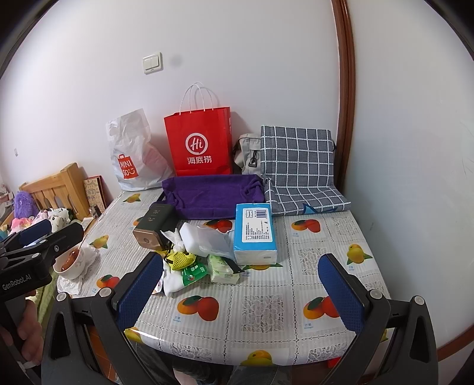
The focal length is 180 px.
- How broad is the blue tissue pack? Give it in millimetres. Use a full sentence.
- A grasp on the blue tissue pack requires a jaw opening of about 87 millimetres.
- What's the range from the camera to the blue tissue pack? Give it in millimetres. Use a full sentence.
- Looking through the camera, the blue tissue pack is about 375 millimetres away.
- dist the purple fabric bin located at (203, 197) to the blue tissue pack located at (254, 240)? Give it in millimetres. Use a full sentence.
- Measured in 3D, the distance from the purple fabric bin located at (203, 197) to the blue tissue pack located at (254, 240) is 302 millimetres.
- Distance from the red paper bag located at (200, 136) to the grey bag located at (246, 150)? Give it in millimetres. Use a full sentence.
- The straight-line distance between the grey bag located at (246, 150) and the red paper bag located at (200, 136) is 177 millimetres.
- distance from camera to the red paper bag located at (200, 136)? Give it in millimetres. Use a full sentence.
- From the lens, the red paper bag located at (200, 136) is about 617 millimetres away.
